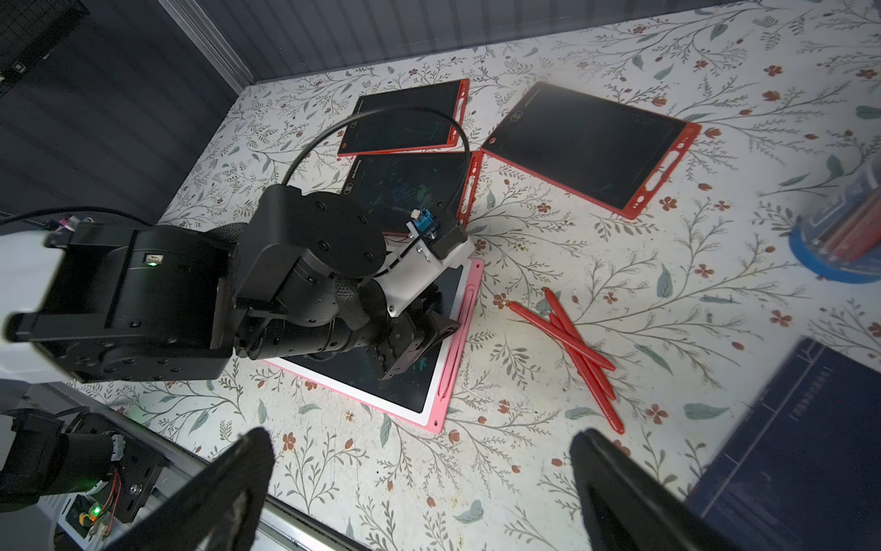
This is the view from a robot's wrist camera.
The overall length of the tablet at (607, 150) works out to 222 millimetres.
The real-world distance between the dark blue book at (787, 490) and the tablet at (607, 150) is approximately 332 millimetres.
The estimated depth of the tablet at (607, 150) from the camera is 386 millimetres.
